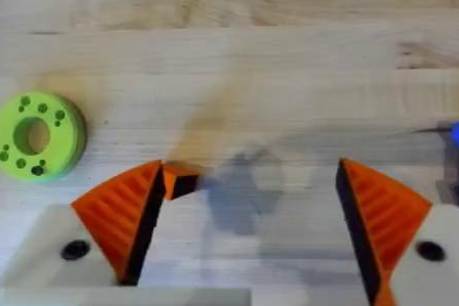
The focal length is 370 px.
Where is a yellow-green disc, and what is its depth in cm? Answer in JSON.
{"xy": [36, 105], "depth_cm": 36.4}
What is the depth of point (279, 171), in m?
0.363
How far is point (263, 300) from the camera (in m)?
0.361
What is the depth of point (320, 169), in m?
0.360
